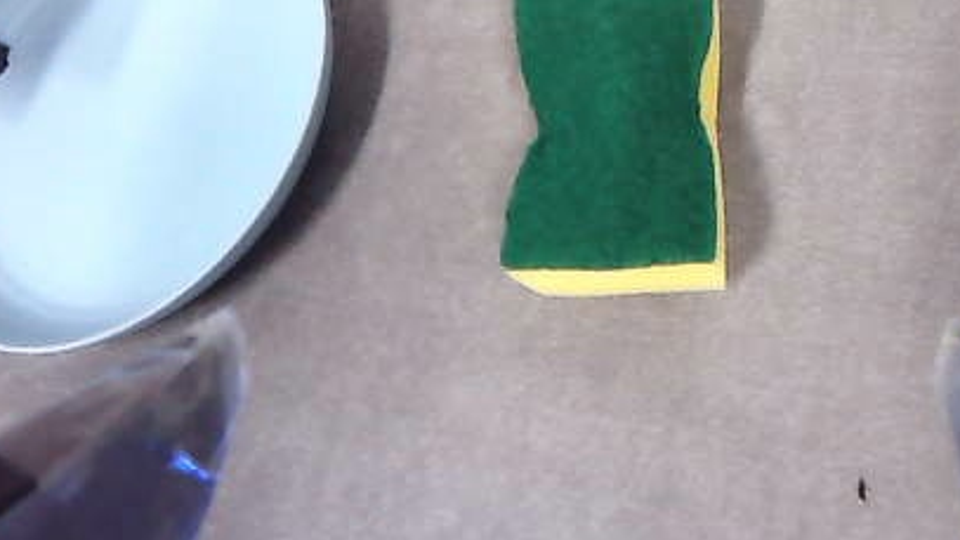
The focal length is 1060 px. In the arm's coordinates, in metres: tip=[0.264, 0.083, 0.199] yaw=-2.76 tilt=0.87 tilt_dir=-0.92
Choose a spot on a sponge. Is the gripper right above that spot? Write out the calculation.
Sponge: pixel (619, 123)
Going straight down, the gripper lands at: (792, 525)
Offset right in the image ≈ -0.037 m
Offset up in the image ≈ 0.111 m
Image right, in the arm's axes = (cos(yaw), sin(yaw)) = (cos(-2.76), sin(-2.76)) = (-0.928, -0.372)
Image up, in the arm's axes = (-sin(yaw), cos(yaw)) = (0.372, -0.928)
Move = offset right * image right + offset up * image up = -0.037 * (-0.928, -0.372) + 0.111 * (0.372, -0.928) = (0.076, -0.089) m
Goal = tip + move = (0.264, 0.083) + (0.076, -0.089) = (0.340, -0.006) m
Distance to move = sqrt(0.076^2 + (-0.089)^2) = 0.117 m
Lined up (within 0.02 m)? 0.117 >= 0.02, so no
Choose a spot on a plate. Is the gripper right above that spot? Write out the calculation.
Plate: pixel (104, 114)
Going straight down, the gripper lands at: (792, 525)
Offset right in the image ≈ -0.262 m
Offset up in the image ≈ 0.163 m
Image right, in the arm's axes = (cos(yaw), sin(yaw)) = (cos(-2.76), sin(-2.76)) = (-0.928, -0.372)
Image up, in the arm's axes = (-sin(yaw), cos(yaw)) = (0.372, -0.928)
Move = offset right * image right + offset up * image up = -0.262 * (-0.928, -0.372) + 0.163 * (0.372, -0.928) = (0.304, -0.054) m
Goal = tip + move = (0.264, 0.083) + (0.304, -0.054) = (0.568, 0.029) m
Distance to move = sqrt(0.304^2 + (-0.054)^2) = 0.309 m
Lined up (within 0.02 m)? 0.309 >= 0.02, so no
